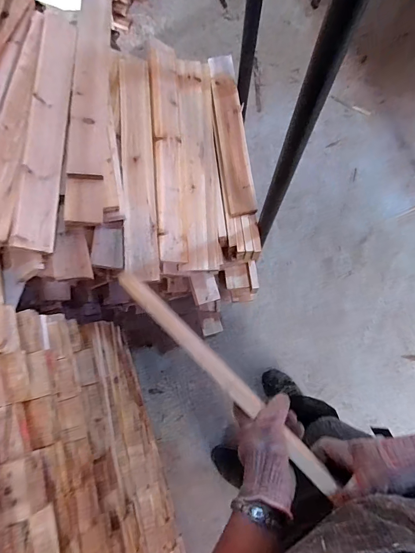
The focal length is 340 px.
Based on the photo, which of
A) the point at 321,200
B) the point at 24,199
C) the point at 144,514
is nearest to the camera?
the point at 24,199

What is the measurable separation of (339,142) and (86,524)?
1581 mm

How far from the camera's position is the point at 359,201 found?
1.478 metres

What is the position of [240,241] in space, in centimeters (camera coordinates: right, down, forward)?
(7.6, -8.0, 77.1)

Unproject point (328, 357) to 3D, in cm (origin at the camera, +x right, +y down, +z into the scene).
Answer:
(45.8, 30.4, 128.2)

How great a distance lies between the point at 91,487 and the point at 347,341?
105.0 cm

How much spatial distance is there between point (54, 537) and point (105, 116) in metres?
0.668

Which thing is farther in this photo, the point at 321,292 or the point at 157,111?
the point at 321,292

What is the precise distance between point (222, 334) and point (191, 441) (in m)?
0.397

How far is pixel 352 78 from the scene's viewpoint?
1.657 meters

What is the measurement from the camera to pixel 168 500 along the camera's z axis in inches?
38.75

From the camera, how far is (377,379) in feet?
4.161

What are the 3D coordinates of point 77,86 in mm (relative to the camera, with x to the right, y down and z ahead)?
(-246, -361, 644)

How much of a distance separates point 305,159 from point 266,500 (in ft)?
4.381

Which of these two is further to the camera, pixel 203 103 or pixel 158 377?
pixel 158 377

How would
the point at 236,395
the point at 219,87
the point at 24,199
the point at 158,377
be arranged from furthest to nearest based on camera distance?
the point at 158,377, the point at 219,87, the point at 24,199, the point at 236,395

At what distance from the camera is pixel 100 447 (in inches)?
24.75

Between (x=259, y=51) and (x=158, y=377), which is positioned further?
(x=259, y=51)

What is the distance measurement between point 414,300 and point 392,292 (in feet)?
0.286

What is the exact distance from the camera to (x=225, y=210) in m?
0.784

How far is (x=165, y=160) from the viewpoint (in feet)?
2.342

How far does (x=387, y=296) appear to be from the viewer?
1338 mm

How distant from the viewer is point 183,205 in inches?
28.28
